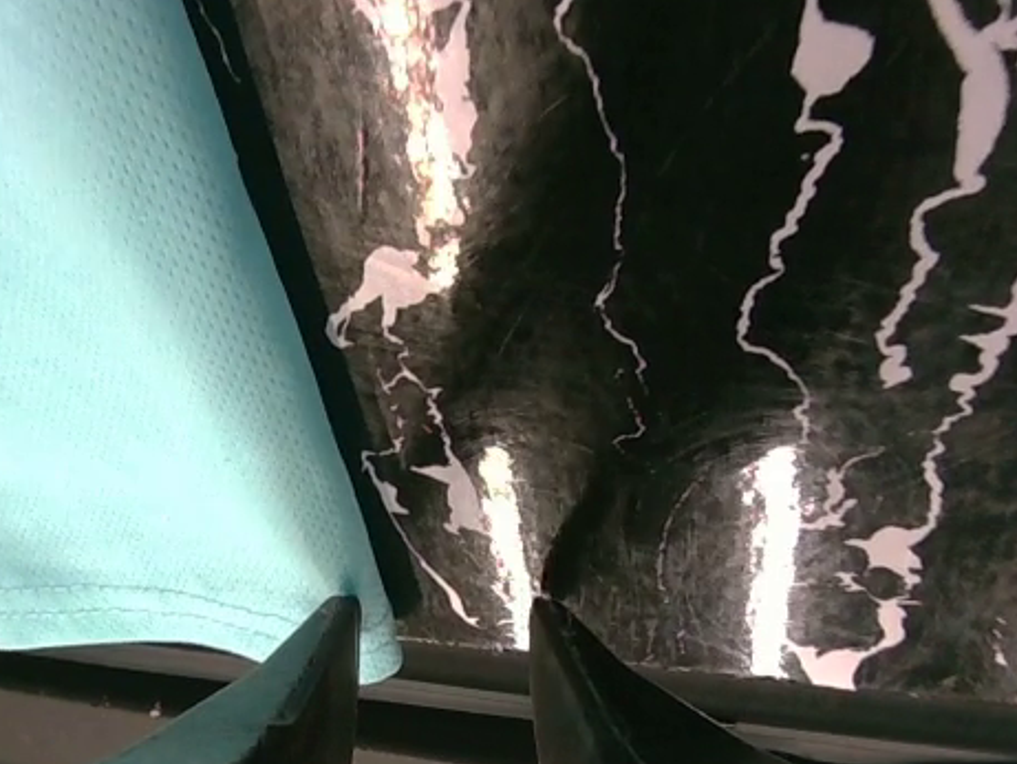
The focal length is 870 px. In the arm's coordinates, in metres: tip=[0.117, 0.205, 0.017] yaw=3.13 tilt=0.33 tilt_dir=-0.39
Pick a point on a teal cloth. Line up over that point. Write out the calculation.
Teal cloth: pixel (29, 391)
Going straight down, the gripper lands at: (458, 579)
Gap right in the image ~ -0.071 m
Gap up in the image ~ 0.033 m
Image right, in the arm's axes = (cos(yaw), sin(yaw)) = (cos(3.13), sin(3.13)) = (-1.000, 0.012)
Image up, in the arm's axes = (-sin(yaw), cos(yaw)) = (-0.012, -1.000)
Move = gap right * image right + gap up * image up = -0.071 * (-1.000, 0.012) + 0.033 * (-0.012, -1.000) = (0.071, -0.034) m
New position = tip + move = (0.117, 0.205) + (0.071, -0.034) = (0.188, 0.171) m
Distance to move = sqrt(0.071**2 + (-0.034)**2) = 0.079 m
Lined up before moving (within 0.02 m)? 0.079 >= 0.02, so no
